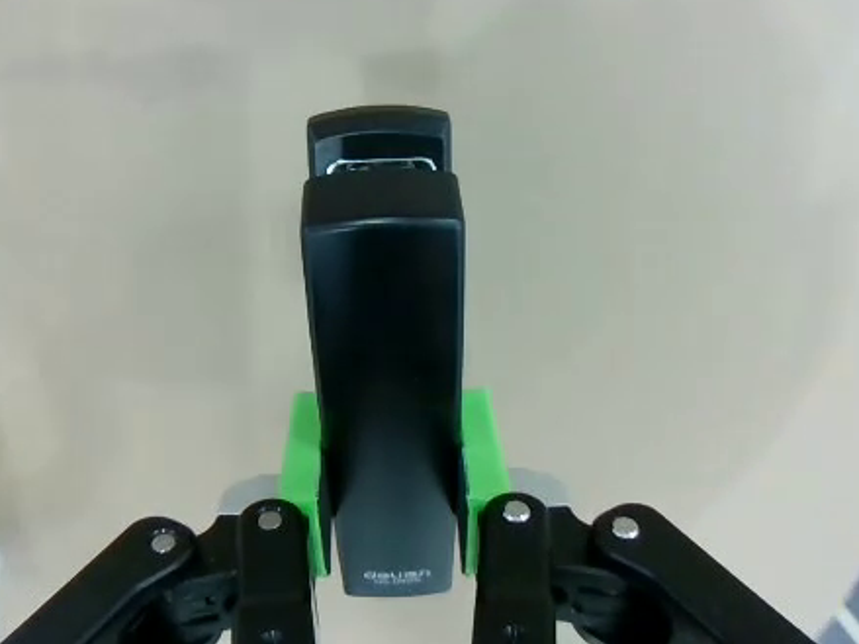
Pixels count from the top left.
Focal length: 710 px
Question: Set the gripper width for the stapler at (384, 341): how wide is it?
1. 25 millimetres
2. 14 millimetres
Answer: 1. 25 millimetres

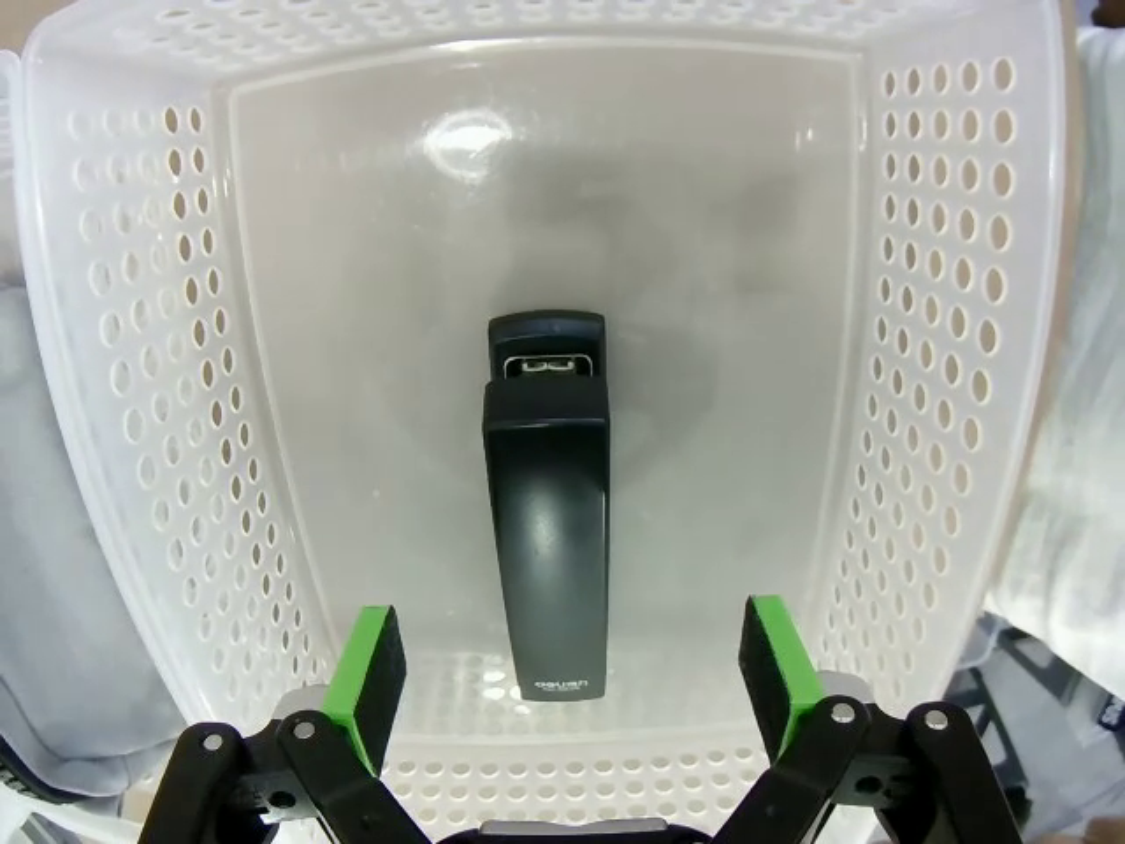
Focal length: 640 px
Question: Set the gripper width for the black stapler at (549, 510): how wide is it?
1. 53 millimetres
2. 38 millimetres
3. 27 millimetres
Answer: 3. 27 millimetres

